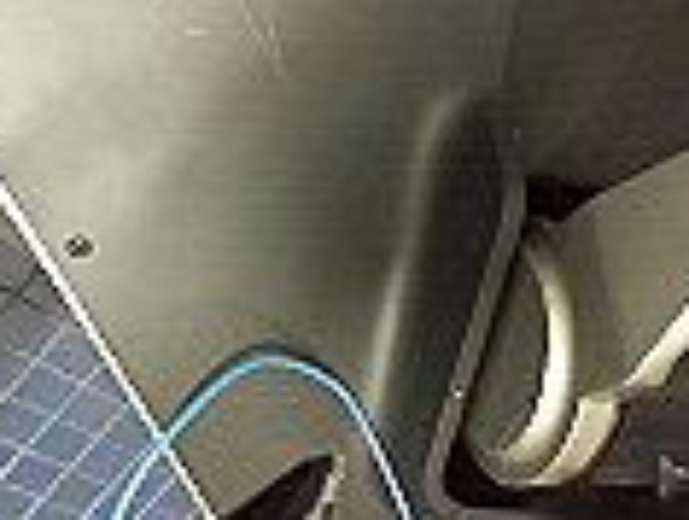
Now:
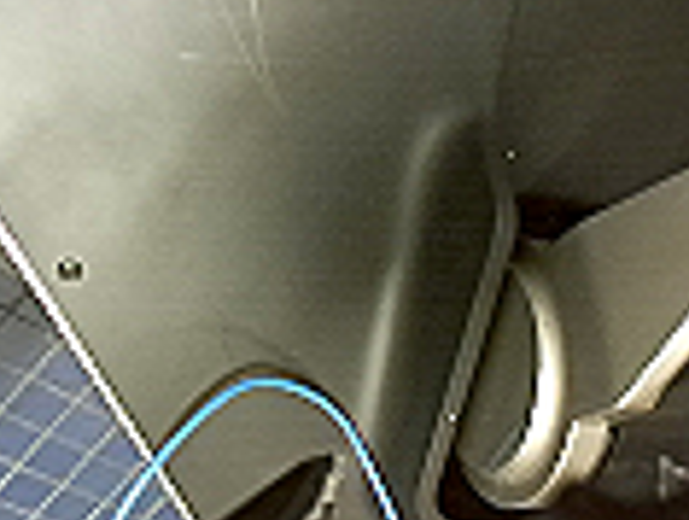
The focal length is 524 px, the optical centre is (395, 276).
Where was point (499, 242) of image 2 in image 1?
[508, 220]
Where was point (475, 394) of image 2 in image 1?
[483, 373]
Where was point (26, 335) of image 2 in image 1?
[31, 318]
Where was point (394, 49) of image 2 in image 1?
[403, 27]
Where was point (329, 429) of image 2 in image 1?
[336, 407]
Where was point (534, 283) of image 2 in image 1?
[542, 261]
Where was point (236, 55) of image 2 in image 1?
[245, 32]
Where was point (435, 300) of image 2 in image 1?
[443, 280]
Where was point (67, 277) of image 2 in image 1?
[77, 254]
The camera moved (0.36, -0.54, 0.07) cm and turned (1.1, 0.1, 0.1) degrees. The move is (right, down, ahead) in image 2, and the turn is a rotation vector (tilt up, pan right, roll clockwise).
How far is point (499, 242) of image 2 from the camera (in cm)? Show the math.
Match in image 1: (508, 220)
Lens distortion: small
Corrected for the turn = (508, 220) rotated by (-1.1, -0.1, -0.1) degrees = (507, 230)
Parallax in y = 230 - 242 = -12 px
Pixels from centre = 230 - 276 = -46 px
Depth = (focal length × move down - pixels from centre × move ahead) / parallax = (524 × (-0.54) - (-46) × 0.07) / (-12) = (-282.96 - (-3.22)) / (-12) = -279.74 / (-12) = 23.3 cm
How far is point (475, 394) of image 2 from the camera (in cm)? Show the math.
Match in image 1: (483, 373)
Lens distortion: small
Corrected for the turn = (483, 373) rotated by (-1.1, -0.1, -0.1) degrees = (483, 383)
Parallax in y = 383 - 394 = -11 px
Pixels from centre = 383 - 276 = 107 px
Depth = (focal length × move down - pixels from centre × move ahead) / parallax = (524 × (-0.54) - 107 × 0.07) / (-11) = (-282.96 - 7.49) / (-11) = -290.45 / (-11) = 26.4 cm
